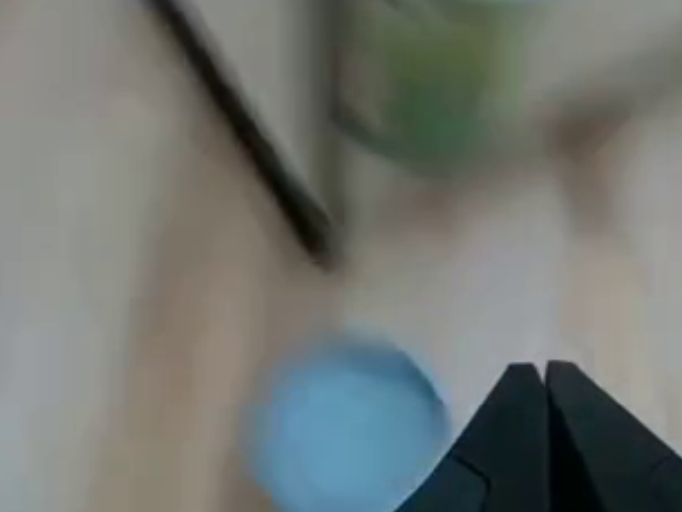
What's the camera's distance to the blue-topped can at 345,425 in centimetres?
approximately 23.3cm

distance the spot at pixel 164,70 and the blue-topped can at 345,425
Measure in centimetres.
approximately 19.8cm

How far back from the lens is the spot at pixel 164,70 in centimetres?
approximately 35.0cm

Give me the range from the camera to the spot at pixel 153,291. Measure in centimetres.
approximately 30.5cm

